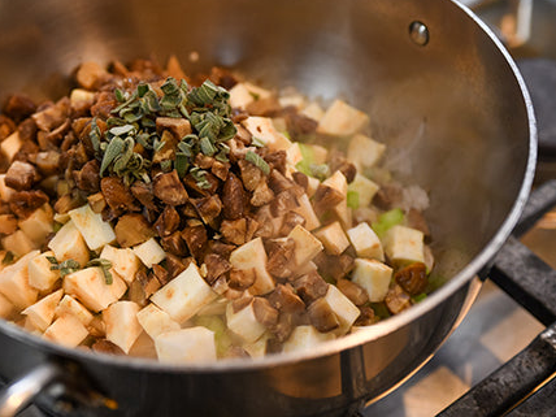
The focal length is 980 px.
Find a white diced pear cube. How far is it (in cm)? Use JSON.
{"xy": [183, 295], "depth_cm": 41.5}
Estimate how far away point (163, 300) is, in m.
0.419
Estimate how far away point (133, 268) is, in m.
0.433
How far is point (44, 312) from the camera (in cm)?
41.8
